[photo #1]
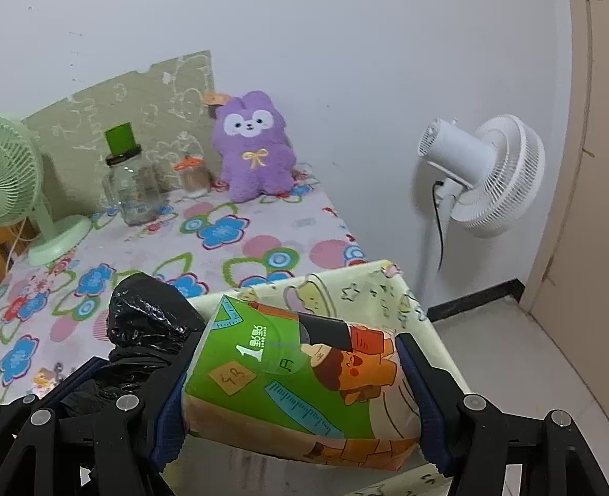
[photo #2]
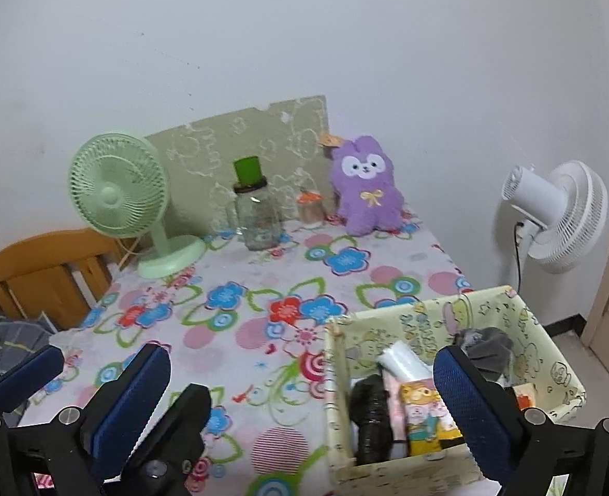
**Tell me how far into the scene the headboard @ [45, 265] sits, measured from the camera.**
around 30.7 inches

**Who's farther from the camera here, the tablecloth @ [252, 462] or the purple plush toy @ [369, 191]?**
the purple plush toy

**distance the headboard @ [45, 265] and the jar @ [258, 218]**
around 30.2 inches

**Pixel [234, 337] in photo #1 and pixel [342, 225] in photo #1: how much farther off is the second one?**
around 14.3 inches

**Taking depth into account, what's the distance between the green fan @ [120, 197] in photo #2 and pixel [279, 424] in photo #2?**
around 18.3 inches

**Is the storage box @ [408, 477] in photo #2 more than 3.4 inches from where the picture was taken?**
yes

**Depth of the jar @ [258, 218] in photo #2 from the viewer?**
around 24.9 inches

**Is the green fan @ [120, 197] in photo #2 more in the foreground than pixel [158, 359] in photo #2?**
no

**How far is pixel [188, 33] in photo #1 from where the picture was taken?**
around 19.6 inches

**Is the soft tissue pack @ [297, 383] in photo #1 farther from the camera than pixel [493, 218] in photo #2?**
no

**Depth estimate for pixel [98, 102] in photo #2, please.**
around 24.5 inches

